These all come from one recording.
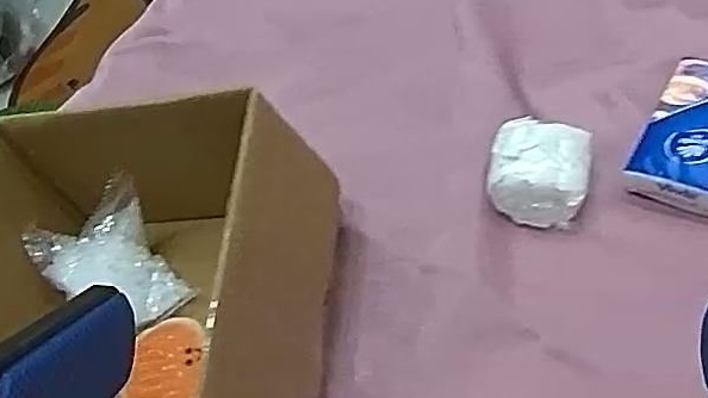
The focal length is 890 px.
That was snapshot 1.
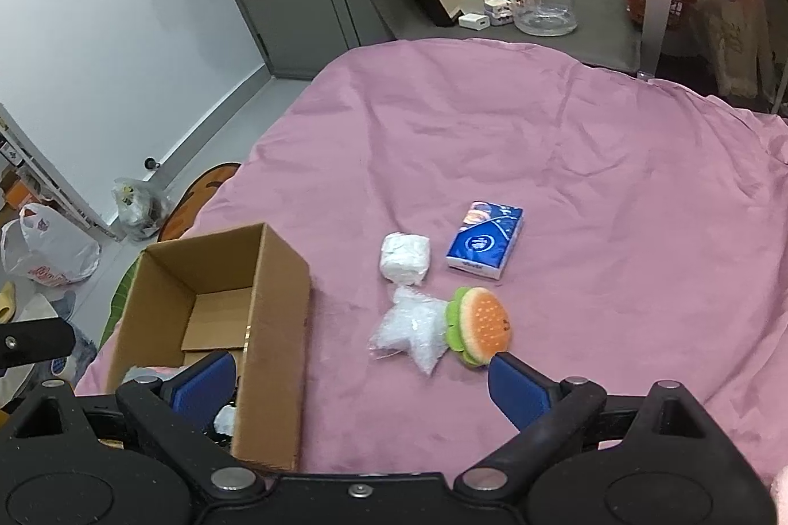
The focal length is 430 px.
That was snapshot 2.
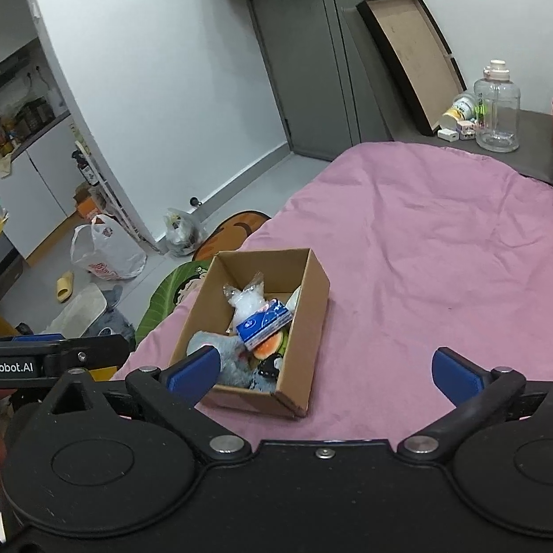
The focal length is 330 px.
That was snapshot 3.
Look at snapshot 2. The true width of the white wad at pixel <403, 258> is 4.3 centimetres.
